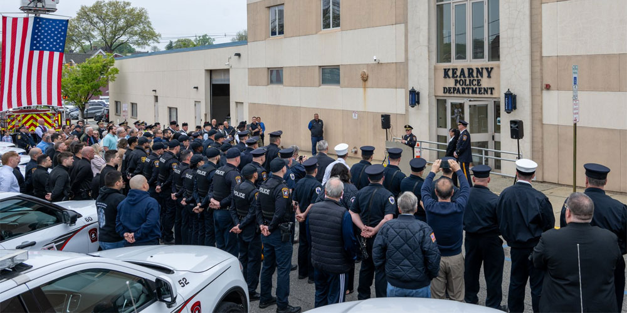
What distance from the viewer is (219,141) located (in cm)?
1312

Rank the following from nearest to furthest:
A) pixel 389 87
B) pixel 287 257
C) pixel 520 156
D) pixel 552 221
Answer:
1. pixel 552 221
2. pixel 287 257
3. pixel 520 156
4. pixel 389 87

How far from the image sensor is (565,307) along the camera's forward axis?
4.94 meters

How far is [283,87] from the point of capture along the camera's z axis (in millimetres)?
25938

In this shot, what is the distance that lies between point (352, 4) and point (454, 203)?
16.7 metres

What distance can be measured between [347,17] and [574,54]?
963cm

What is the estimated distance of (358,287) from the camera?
7.26 meters

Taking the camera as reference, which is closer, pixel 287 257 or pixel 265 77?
pixel 287 257

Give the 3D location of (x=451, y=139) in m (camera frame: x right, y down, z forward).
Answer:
(3.85, -0.46, 15.20)

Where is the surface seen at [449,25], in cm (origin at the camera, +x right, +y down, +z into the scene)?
(456, -439, 1834)

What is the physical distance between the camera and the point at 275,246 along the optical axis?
7.44 metres

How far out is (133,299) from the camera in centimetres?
460

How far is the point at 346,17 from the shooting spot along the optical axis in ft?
72.2

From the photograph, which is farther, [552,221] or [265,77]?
[265,77]

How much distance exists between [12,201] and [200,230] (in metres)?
3.21

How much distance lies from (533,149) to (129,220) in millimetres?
12379

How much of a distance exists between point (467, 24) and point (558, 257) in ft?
46.1

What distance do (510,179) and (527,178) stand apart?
10601 mm

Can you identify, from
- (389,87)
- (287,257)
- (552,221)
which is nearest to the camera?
(552,221)

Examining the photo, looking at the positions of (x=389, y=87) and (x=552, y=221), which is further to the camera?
(x=389, y=87)

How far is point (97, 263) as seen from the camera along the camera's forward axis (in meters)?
4.34

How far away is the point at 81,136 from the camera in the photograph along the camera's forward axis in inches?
778

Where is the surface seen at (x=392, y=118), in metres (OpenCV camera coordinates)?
(2.97, -1.42, 20.48)
